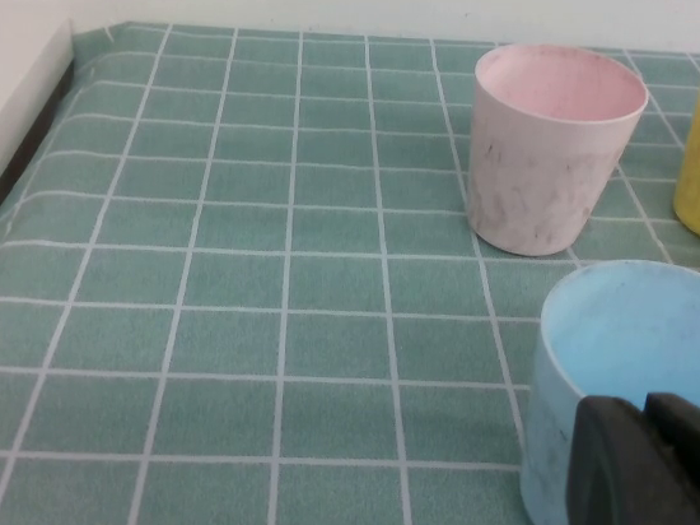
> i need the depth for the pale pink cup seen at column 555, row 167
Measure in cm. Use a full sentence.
In camera coordinates, the pale pink cup seen at column 555, row 167 has a depth of 35.4 centimeters.
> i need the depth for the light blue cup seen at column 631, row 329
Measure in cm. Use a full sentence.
In camera coordinates, the light blue cup seen at column 631, row 329 has a depth of 27.3 centimeters.
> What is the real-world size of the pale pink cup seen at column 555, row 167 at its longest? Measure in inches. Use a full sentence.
Measured end to end, the pale pink cup seen at column 555, row 167 is approximately 4.1 inches.
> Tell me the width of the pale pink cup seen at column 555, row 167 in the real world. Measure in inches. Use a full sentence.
To grasp the pale pink cup seen at column 555, row 167, the gripper must open about 2.7 inches.
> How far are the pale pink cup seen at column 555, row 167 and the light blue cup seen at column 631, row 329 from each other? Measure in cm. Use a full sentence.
A string stretched from the pale pink cup seen at column 555, row 167 to the light blue cup seen at column 631, row 329 would measure 10.5 centimeters.
